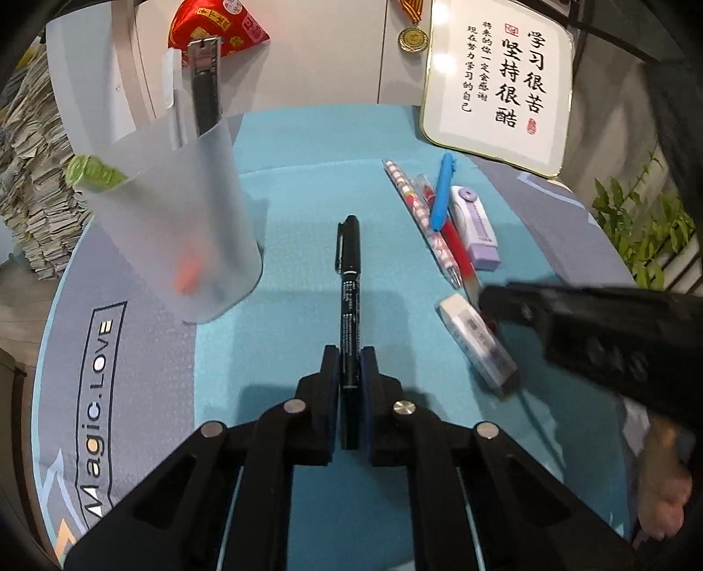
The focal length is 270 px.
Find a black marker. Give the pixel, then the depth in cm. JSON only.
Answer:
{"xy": [349, 281], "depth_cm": 14.5}

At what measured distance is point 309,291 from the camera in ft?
0.487

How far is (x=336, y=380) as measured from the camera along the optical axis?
0.096 m

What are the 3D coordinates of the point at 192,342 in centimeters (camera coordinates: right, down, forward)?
(-8.8, 3.1, 12.6)

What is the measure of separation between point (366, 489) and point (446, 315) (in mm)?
95

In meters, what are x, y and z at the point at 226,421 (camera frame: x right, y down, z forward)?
(-0.060, 0.063, 0.105)

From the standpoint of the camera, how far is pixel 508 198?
0.705 feet

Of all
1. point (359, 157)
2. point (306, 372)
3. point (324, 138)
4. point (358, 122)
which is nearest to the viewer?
point (306, 372)

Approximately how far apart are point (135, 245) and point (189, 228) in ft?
0.079

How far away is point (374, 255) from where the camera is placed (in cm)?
16.5

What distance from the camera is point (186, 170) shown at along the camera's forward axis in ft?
0.243

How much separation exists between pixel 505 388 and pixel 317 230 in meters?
0.147

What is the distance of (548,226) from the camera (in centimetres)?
19.9

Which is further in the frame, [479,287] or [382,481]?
[479,287]

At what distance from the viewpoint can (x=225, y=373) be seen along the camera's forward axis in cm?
11.9

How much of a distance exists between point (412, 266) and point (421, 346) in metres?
0.051

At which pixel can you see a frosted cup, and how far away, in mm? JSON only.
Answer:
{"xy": [176, 220], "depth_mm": 83}

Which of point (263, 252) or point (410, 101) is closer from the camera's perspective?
point (263, 252)

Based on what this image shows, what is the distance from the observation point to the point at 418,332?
5.41 inches
